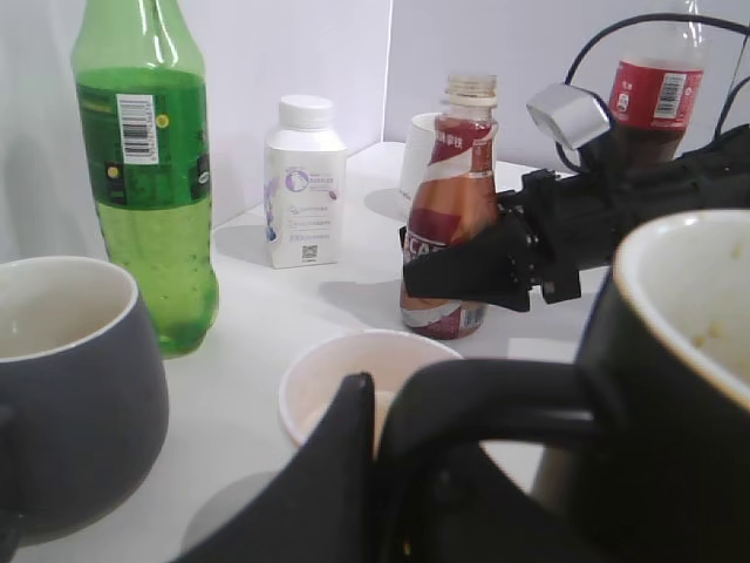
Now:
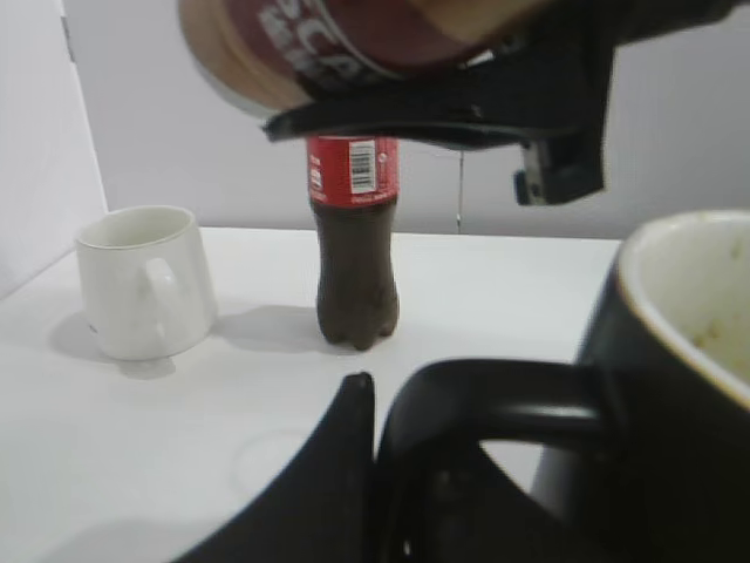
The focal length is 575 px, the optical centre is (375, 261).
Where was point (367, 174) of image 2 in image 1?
[672, 102]
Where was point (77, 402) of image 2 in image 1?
[397, 241]
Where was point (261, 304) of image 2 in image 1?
hidden
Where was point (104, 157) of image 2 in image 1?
[393, 82]
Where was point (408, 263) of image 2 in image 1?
hidden
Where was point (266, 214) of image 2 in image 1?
[515, 150]
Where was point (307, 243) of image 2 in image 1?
hidden
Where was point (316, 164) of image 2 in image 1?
[628, 89]
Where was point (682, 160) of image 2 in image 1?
out of view
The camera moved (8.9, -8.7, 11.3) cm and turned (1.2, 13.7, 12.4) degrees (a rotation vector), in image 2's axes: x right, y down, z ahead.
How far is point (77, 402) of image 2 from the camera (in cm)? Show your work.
In image 1: (397, 241)
Lens distortion: small
Corrected for the turn = (397, 241) rotated by (-1.2, -13.7, -12.4) degrees = (255, 263)
Shift in x = 255 - 77 = 178 px
Pixels from centre = 255 - 375 = -120 px
Depth = (focal length * move right - pixels from centre * move ahead) / shift = (575 * 8.9 - (-120) * 11.3) / 178 = (5117.5 - (-1356)) / 178 = 6473.5 / 178 = 36.4 cm
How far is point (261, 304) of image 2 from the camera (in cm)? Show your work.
In image 1: hidden, so can't triangulate
Depth by eye: about 48.0 cm
